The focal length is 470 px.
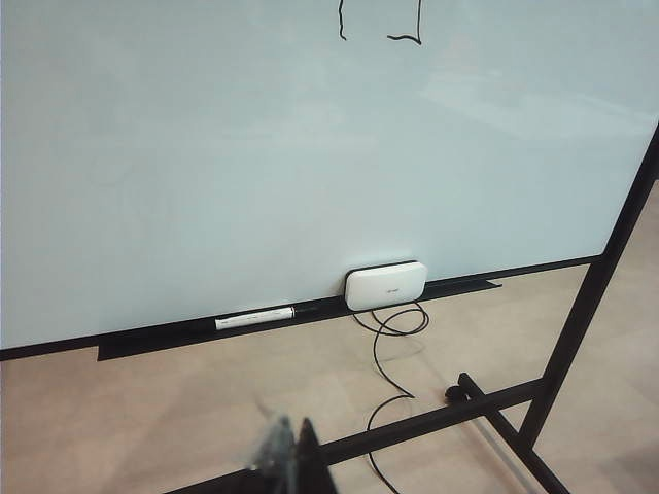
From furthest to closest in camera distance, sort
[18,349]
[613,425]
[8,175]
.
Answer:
1. [613,425]
2. [18,349]
3. [8,175]

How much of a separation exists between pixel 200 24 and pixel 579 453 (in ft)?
4.629

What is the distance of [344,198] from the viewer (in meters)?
0.610

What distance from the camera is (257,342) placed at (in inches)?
63.14

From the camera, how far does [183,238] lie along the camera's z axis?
1.811 ft

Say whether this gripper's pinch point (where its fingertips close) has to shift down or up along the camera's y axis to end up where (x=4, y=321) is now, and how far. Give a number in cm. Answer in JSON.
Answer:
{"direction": "down", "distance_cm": 4.4}

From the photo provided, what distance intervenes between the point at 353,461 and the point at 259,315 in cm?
77.5

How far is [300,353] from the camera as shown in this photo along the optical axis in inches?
62.01

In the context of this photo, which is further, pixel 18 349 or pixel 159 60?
pixel 18 349

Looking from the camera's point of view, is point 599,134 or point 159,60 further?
point 599,134

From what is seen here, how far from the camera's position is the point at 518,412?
4.721 ft

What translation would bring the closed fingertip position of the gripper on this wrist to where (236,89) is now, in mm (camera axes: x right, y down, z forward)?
(-98, -205, 398)

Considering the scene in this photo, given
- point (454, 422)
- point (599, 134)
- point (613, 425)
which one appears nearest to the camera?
point (599, 134)

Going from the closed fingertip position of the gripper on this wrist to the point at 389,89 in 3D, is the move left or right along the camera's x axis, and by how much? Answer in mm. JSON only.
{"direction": "right", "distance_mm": 70}

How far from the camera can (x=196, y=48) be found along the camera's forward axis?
18.11 inches

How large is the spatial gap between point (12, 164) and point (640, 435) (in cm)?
164.4

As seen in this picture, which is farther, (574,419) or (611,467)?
(574,419)

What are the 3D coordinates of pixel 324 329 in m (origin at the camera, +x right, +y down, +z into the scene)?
(-0.049, 0.296, 1.689)

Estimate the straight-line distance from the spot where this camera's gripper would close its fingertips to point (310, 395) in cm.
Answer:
138.7

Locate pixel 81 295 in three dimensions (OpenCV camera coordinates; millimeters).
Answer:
(-294, 55, 539)

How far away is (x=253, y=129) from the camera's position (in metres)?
0.520

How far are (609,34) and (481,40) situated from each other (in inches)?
8.46

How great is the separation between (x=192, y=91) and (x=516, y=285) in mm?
1876

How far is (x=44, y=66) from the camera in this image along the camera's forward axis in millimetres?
421

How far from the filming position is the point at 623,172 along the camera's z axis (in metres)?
0.805

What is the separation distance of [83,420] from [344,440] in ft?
2.641

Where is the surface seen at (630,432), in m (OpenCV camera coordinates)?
(0.864, 0.546, 1.384)
